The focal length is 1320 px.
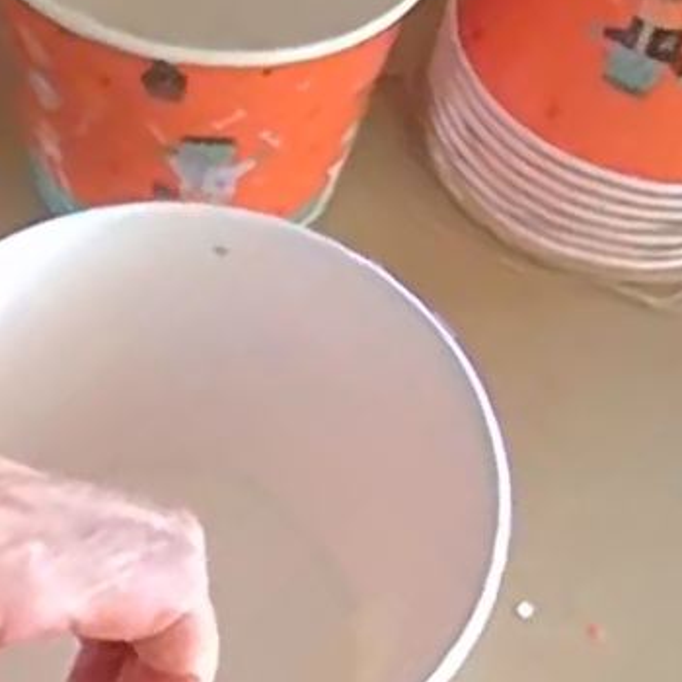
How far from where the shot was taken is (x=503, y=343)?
53.7 cm

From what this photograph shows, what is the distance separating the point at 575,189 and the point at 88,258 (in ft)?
0.75

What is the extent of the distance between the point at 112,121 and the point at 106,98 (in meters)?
0.01

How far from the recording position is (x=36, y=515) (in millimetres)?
252

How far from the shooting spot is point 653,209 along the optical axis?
0.52 m

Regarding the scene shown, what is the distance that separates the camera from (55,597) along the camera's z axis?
0.807 feet

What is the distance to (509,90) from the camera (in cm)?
51.0

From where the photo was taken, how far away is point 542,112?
0.50 meters

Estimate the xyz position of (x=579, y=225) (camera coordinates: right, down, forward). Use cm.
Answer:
(9.7, -4.7, 53.3)

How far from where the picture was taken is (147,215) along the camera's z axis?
0.37 m

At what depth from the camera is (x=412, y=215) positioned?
559mm

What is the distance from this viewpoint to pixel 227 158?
1.502 feet

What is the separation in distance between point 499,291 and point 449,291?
0.071 feet

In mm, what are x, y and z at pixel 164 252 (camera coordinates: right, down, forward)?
(-51, -26, 378)

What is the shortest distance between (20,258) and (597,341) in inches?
10.50

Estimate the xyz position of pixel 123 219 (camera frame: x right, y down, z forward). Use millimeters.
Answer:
(-61, -34, 368)
